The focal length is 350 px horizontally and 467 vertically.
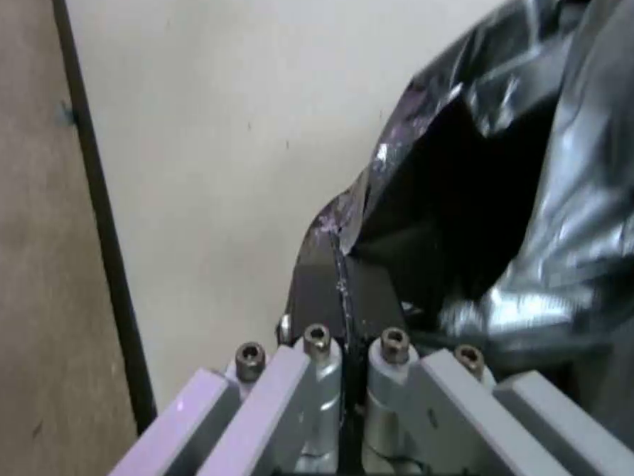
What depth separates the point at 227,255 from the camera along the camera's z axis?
471 millimetres

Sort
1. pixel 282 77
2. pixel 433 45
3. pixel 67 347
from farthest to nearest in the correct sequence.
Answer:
pixel 67 347 → pixel 282 77 → pixel 433 45

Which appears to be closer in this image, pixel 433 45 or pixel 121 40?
pixel 433 45

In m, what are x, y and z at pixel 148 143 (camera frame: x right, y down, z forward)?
(-0.294, -0.123, 0.595)

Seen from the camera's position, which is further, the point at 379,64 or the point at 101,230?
the point at 101,230

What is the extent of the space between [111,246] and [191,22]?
355 millimetres

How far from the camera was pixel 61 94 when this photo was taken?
754mm

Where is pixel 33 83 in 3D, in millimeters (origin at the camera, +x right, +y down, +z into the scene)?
(-602, -246, 719)

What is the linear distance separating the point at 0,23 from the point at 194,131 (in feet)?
1.909

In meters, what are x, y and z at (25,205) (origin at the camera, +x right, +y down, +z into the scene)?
(-0.526, -0.044, 0.610)

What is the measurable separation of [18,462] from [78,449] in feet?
0.231

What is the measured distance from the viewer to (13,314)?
0.535 metres

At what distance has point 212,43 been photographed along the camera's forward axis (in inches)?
18.93

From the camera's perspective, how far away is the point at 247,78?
43.7 cm

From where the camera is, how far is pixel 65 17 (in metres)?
0.793

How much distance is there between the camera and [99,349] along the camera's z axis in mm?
598

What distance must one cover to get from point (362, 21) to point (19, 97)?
0.738 meters

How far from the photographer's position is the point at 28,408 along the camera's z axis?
0.501 m

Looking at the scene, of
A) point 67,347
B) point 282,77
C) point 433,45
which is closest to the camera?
point 433,45

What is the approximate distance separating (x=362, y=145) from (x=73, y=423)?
1.793 ft

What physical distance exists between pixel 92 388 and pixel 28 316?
5.19 inches

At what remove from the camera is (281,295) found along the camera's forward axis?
1.357 feet

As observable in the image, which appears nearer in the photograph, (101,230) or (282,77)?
(282,77)
